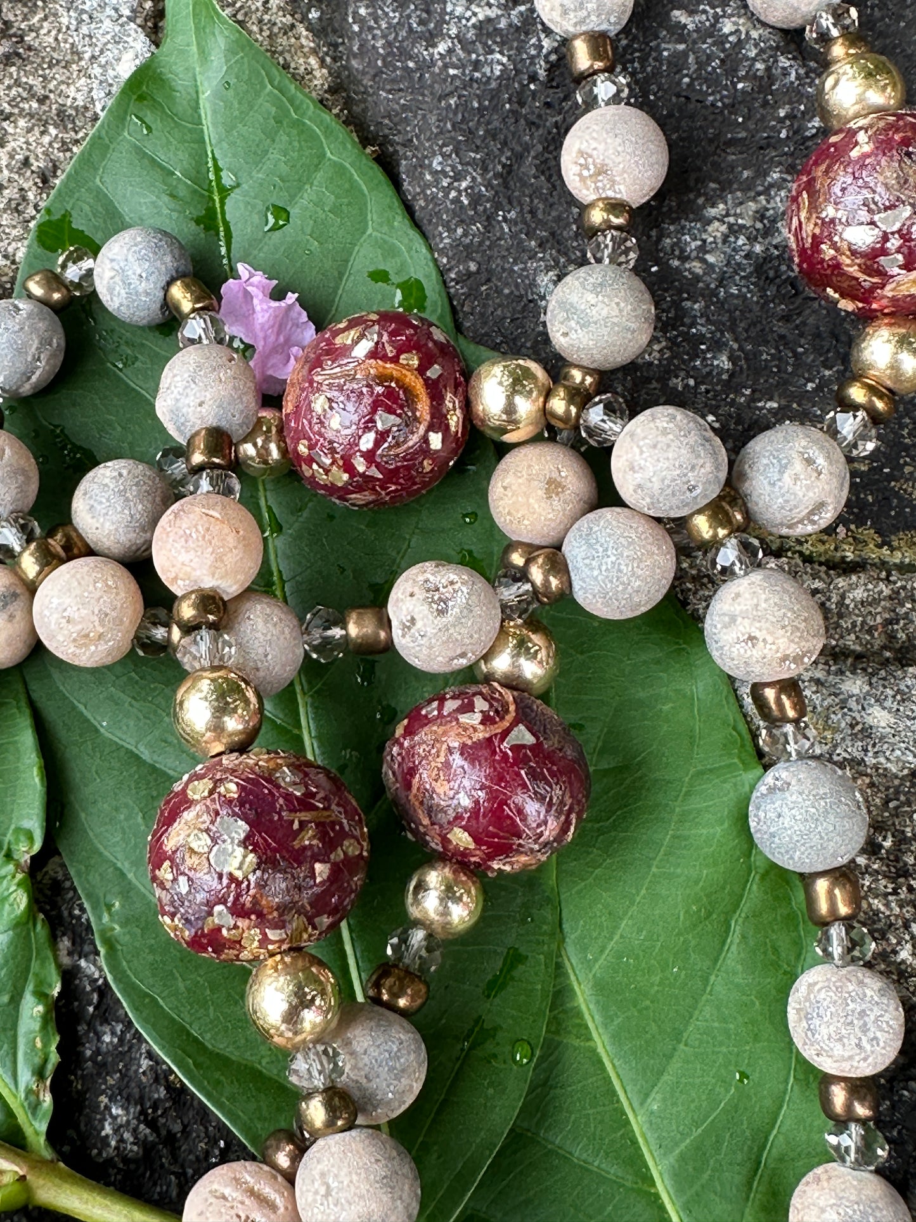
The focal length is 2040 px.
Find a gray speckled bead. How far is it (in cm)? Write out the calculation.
Location: (764, 627)
Endpoints: (703, 626), (823, 630)
Apparent size = √((823 - 703)² + (630 - 626)²) = 120 px
Actual size ≈ 1.0 cm
Distance from the camera = focal length · actual size / apparent size = 2040 · 1.0 / 120 = 17.0 cm
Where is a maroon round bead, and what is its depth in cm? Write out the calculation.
Location: (257, 854)
Endpoints: (159, 903), (357, 805)
Apparent size = √((357 - 159)² + (903 - 805)²) = 221 px
Actual size ≈ 1.8 cm
Distance from the camera = focal length · actual size / apparent size = 2040 · 1.8 / 221 = 16.6 cm
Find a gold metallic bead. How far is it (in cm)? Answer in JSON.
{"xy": [292, 999], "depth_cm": 16.6}
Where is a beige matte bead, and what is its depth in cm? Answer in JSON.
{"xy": [88, 611], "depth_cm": 17.7}
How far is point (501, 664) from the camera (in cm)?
18.0
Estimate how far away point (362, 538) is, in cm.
18.9
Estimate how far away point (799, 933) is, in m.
0.18
